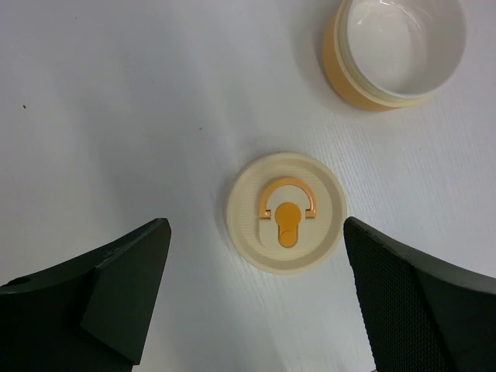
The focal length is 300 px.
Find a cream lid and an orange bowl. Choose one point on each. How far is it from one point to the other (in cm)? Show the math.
Cream lid: pixel (286, 213), depth ≈ 28.0 cm
Orange bowl: pixel (335, 63), depth ≈ 26.1 cm
Gap in the image plane ≈ 13.8 cm
Depth gap = 28.0 - 26.1 = 1.9 cm
Straight-line distance = √(gap in the image plane² + depth gap²) = √(13.8² + 1.9²) = 13.9 cm
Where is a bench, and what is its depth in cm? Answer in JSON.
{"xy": [117, 116], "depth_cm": 27.1}
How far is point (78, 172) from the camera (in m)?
0.270
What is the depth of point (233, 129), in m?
0.285
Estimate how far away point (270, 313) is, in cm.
30.2
